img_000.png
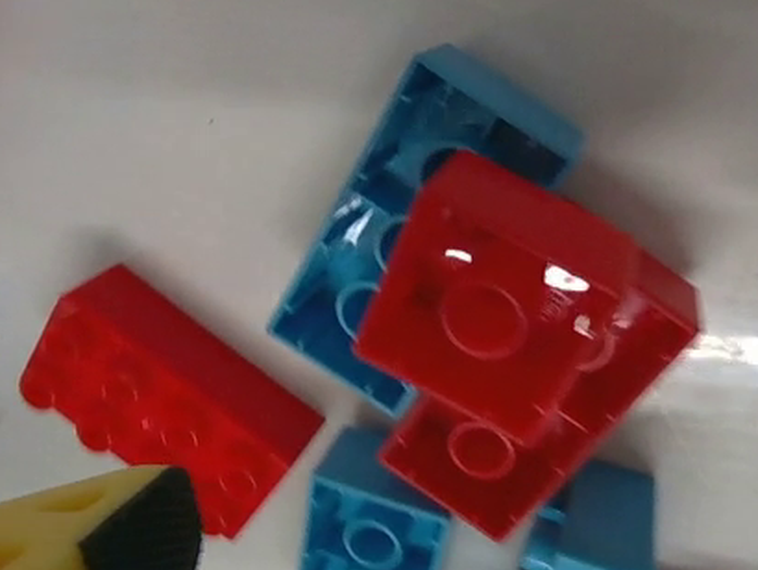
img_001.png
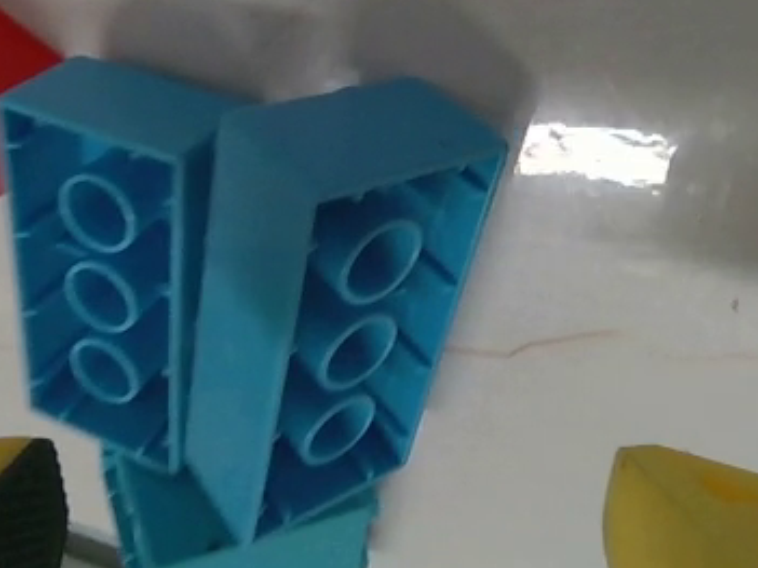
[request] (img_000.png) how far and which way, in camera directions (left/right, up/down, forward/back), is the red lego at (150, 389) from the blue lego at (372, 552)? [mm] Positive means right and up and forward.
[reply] (-50, 36, 0)
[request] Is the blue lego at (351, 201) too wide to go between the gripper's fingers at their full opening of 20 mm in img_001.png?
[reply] Yes
